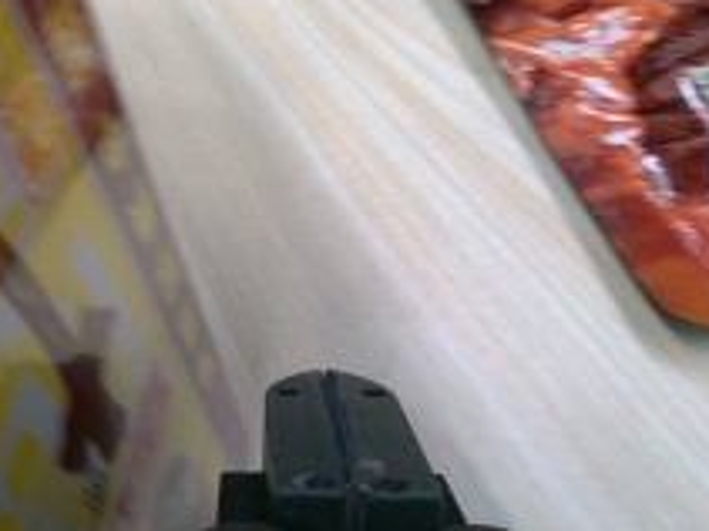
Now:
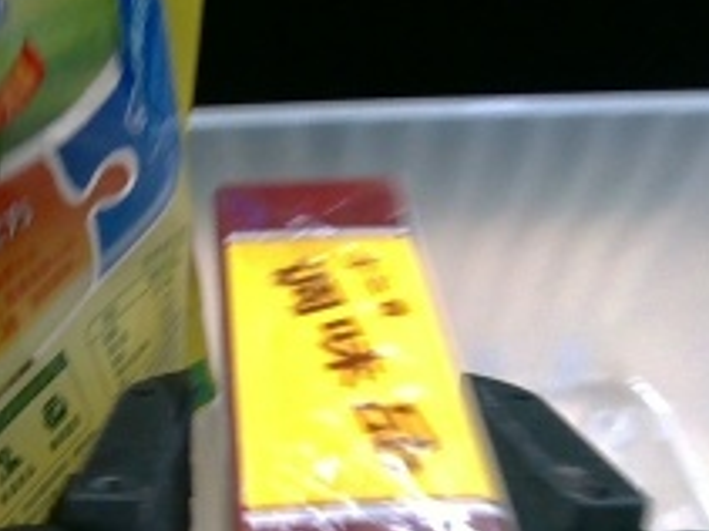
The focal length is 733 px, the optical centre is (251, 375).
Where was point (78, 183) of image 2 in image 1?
out of view
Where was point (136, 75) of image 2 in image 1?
out of view
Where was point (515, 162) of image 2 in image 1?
out of view
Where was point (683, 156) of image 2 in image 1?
out of view
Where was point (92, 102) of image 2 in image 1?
out of view
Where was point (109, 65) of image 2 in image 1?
out of view
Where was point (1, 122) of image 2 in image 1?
out of view
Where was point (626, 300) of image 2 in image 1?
out of view
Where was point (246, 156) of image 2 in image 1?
out of view
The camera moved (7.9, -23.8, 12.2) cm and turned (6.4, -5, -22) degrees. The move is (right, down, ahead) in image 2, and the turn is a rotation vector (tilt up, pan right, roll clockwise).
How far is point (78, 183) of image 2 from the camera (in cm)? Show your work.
Match in image 1: out of view, so can't triangulate
Depth by eye ≈ 10.4 cm
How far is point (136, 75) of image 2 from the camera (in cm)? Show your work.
Match in image 1: out of view, so can't triangulate
Depth by eye ≈ 10.5 cm
